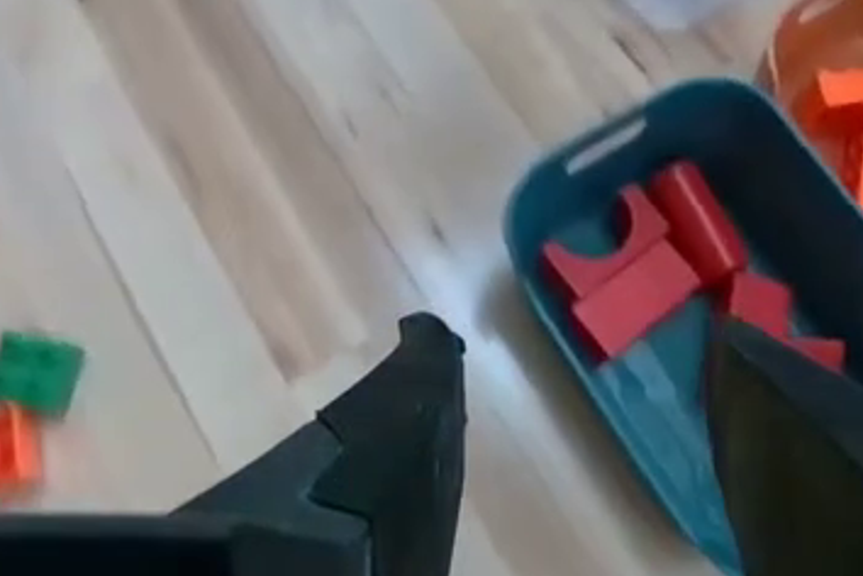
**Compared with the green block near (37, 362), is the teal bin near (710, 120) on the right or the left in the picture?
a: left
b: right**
b

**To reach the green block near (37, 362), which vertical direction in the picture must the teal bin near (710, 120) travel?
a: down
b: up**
a

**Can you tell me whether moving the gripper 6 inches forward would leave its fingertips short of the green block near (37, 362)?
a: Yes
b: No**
a

